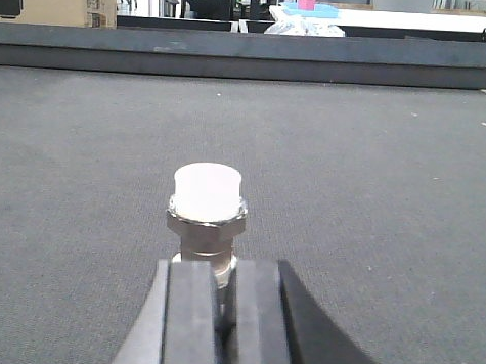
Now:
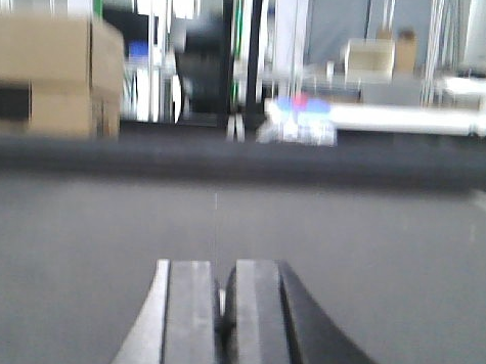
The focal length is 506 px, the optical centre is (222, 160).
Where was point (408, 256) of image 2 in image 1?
[417, 143]
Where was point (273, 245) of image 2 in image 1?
[278, 134]
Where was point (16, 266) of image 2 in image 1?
[14, 149]
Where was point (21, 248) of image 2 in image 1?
[19, 134]
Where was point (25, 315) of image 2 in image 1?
[24, 191]
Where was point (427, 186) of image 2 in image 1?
[438, 82]
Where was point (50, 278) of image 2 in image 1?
[49, 160]
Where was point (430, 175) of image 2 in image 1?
[442, 70]
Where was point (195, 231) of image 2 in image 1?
[198, 121]
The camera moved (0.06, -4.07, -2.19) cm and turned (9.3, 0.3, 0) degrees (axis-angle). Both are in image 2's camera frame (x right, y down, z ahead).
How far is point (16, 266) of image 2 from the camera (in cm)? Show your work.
Same point in image 1: (14, 149)
Lens distortion: small
With the camera's turn undone = (14, 149) rotated by (-9.3, -0.3, 0) degrees = (9, 232)
Disparity in y = 232 - 266 = -34 px
Pixels from centre = 232 - 160 = 72 px
Depth = (focal length × move down - pixels from centre × move ahead) / disparity = (506 × (-4.07) - 72 × (-2.19)) / (-34) = (-2059.42 - (-157.68)) / (-34) = -1901.74 / (-34) = 55.9 cm
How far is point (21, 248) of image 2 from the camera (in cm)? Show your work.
Same point in image 1: (19, 134)
Lens distortion: small
With the camera's turn undone = (19, 134) rotated by (-9.3, -0.3, 0) degrees = (15, 216)
Disparity in y = 216 - 248 = -32 px
Pixels from centre = 216 - 160 = 56 px
Depth = (focal length × move down - pixels from centre × move ahead) / disparity = (506 × (-4.07) - 56 × (-2.19)) / (-32) = (-2059.42 - (-122.64)) / (-32) = -1936.78 / (-32) = 60.5 cm
